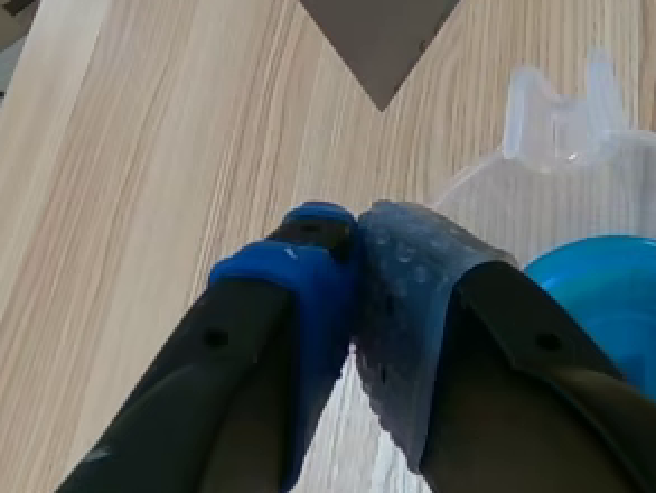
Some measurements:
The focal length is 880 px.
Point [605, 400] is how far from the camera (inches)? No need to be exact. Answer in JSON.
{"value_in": 3}
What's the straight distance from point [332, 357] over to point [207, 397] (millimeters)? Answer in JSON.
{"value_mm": 36}
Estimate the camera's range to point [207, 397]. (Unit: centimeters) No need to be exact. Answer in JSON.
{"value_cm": 8}
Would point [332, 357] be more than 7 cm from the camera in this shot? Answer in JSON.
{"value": true}
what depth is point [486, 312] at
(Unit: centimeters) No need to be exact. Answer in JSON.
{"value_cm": 10}
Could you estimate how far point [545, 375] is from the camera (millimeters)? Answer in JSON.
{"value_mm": 86}
